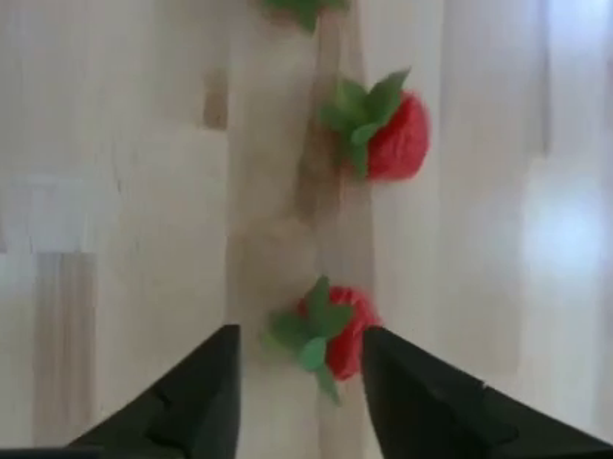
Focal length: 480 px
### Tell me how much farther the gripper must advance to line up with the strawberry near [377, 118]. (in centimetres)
6.7 cm

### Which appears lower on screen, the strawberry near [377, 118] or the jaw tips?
the jaw tips

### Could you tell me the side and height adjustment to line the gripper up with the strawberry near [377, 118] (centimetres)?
right 2.5 cm, up 4.5 cm

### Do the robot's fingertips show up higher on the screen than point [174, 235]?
no

